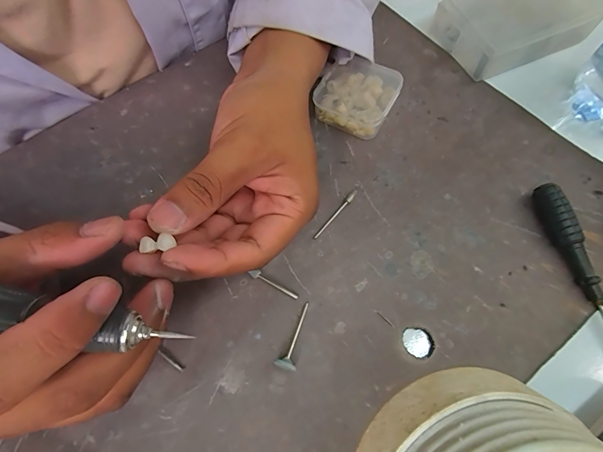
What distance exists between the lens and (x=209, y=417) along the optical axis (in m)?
0.185

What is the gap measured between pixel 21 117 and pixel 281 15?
0.194m

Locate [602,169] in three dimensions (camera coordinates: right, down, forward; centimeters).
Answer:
(21.1, -4.0, 23.5)

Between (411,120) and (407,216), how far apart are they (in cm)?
8.7

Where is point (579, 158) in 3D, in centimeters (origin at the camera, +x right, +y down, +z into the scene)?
(20.4, -4.9, 24.4)

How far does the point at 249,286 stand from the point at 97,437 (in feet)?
0.375

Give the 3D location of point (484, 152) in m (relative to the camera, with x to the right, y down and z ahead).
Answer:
(0.137, -0.055, 0.251)

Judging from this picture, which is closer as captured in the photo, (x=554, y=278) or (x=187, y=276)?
(x=187, y=276)

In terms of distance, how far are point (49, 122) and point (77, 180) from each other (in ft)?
0.192

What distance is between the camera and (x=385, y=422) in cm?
8.3

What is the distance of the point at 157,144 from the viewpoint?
257mm

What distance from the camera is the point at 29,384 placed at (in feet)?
0.339

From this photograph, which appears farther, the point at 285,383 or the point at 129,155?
the point at 129,155

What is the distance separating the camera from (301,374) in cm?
19.2

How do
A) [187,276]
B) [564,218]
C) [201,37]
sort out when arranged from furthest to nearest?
[201,37]
[564,218]
[187,276]

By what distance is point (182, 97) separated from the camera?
0.270 meters

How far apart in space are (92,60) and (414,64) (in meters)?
0.251

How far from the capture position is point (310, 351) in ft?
0.648

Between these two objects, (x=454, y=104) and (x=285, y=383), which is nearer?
(x=285, y=383)

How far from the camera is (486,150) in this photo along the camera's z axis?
25.1 cm

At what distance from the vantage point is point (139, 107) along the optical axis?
0.266m

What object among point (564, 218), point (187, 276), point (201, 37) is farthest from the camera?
point (201, 37)

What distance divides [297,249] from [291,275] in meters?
0.018
